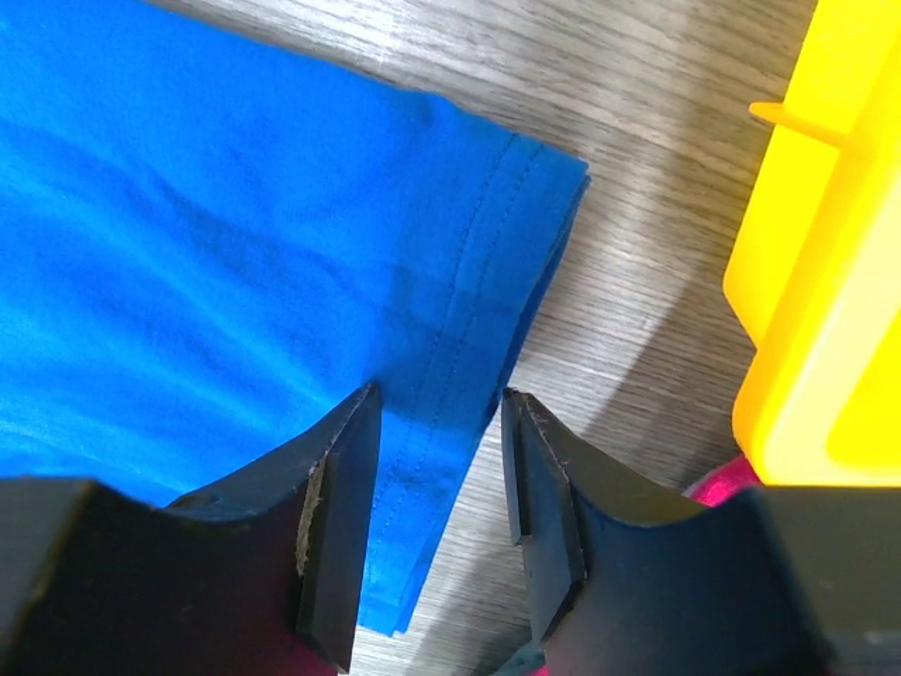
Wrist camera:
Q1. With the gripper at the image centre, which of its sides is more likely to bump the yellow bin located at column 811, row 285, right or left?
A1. right

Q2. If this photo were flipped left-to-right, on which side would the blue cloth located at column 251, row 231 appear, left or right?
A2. right

